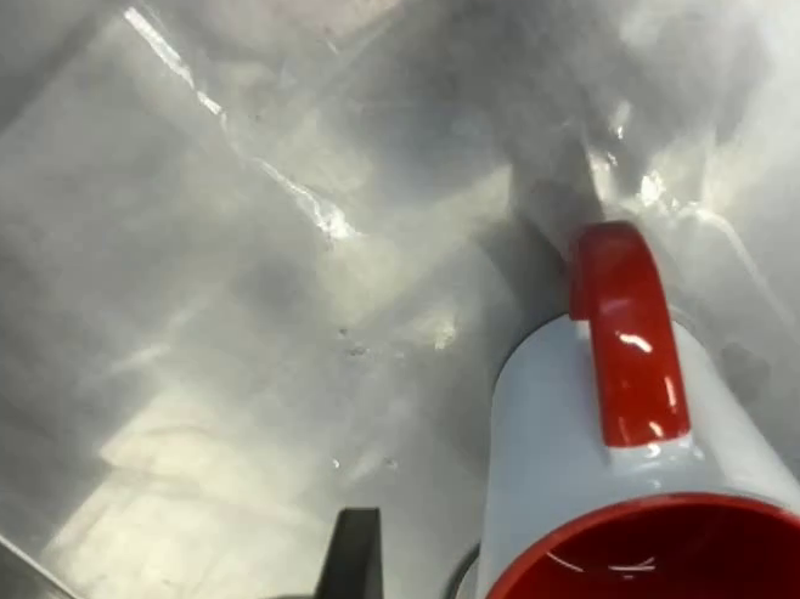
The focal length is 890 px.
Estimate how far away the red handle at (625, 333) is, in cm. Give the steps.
Actual size ≈ 1.6 cm
Opposite edges: (591, 341), (669, 323)
Size in the image = √((669 − 591)² + (341 − 323)²) = 80 px
Depth = focal length × actual size ÷ size in the image = 890 × 1.6 ÷ 80 = 17.8 cm
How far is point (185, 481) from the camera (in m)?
0.308
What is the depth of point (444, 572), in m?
0.327
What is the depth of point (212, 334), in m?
0.279
